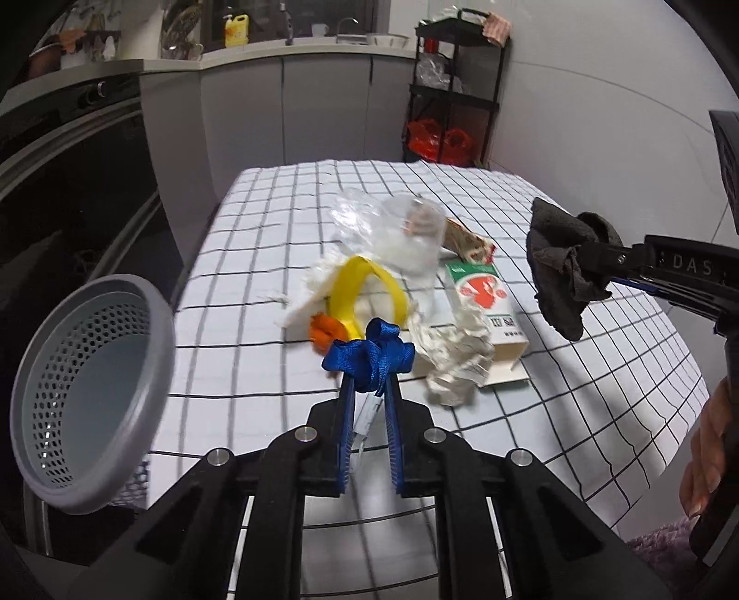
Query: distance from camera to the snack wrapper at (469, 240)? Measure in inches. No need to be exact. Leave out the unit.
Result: 11
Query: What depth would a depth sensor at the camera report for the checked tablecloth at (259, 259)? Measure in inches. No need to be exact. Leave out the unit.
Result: 12
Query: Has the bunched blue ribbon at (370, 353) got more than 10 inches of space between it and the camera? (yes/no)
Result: no
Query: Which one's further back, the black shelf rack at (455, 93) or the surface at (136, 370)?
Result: black shelf rack at (455, 93)
